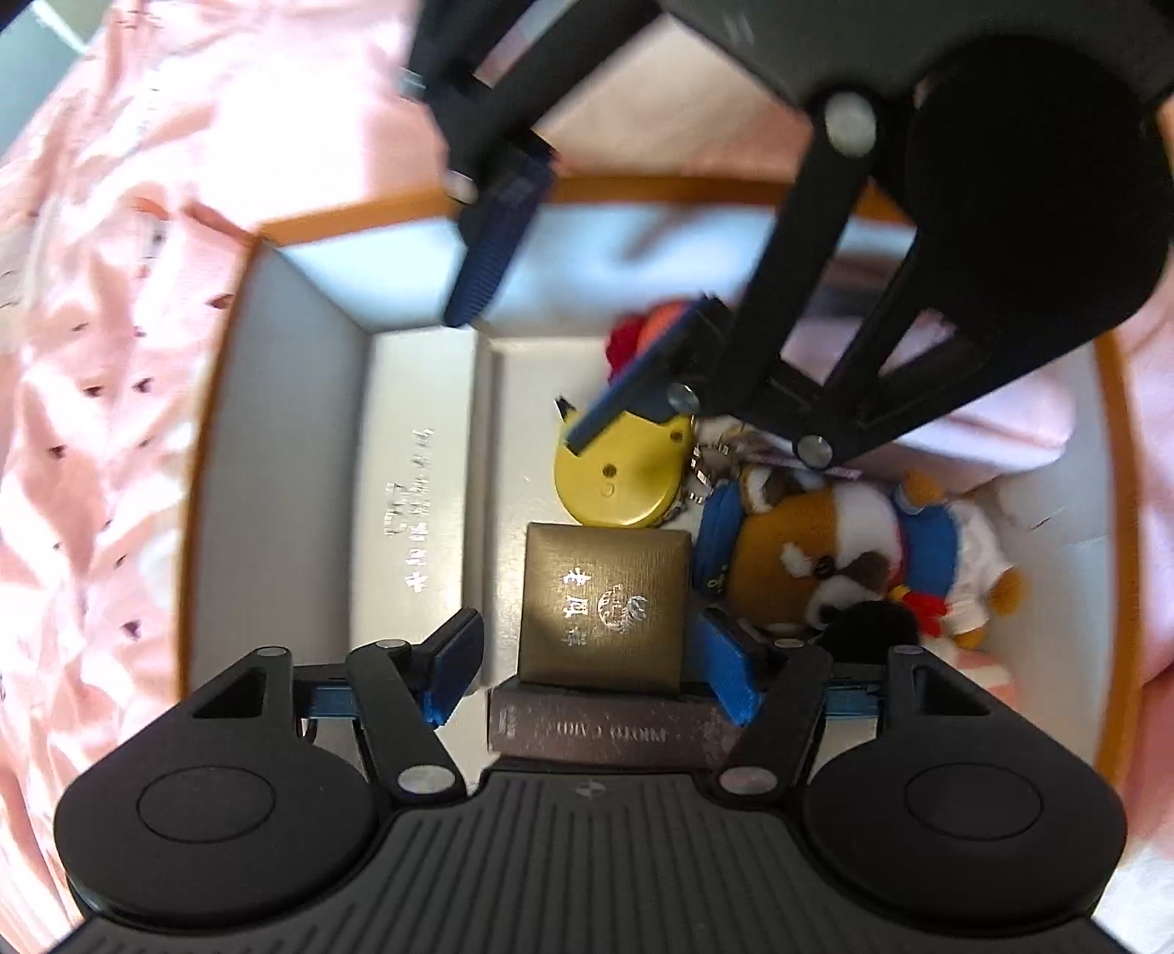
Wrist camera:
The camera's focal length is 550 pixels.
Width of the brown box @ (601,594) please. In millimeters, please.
42 mm
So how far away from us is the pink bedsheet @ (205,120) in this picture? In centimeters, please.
20.7 cm
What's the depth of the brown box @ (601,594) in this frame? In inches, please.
5.5 in
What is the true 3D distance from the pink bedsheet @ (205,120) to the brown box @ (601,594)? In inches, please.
13.5 in
